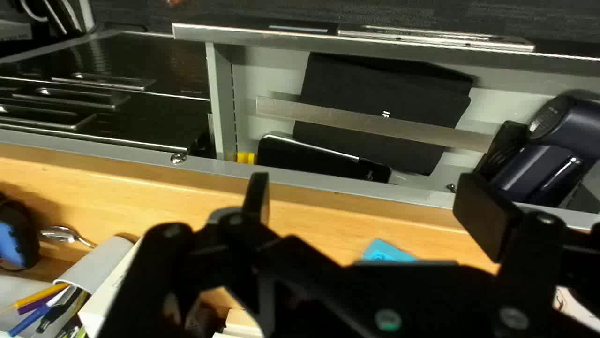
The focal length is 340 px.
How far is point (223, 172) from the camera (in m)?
0.450
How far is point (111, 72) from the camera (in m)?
0.812
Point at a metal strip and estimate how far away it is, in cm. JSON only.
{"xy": [351, 119], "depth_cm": 45.2}
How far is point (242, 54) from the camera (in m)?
0.479
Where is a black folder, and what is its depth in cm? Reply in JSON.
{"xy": [375, 84], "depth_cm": 42.3}
